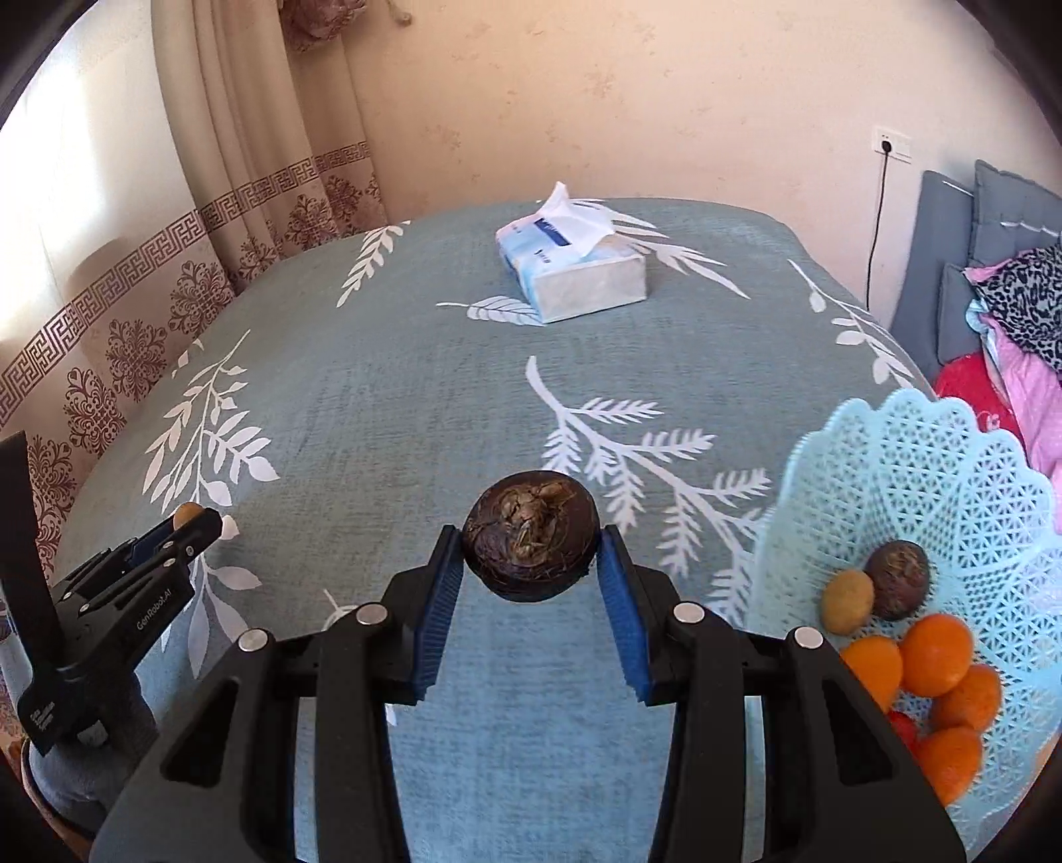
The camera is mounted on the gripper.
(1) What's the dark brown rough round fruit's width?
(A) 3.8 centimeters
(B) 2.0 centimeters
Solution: A
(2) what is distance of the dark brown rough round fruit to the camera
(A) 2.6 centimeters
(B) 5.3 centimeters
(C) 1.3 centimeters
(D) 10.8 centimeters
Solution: D
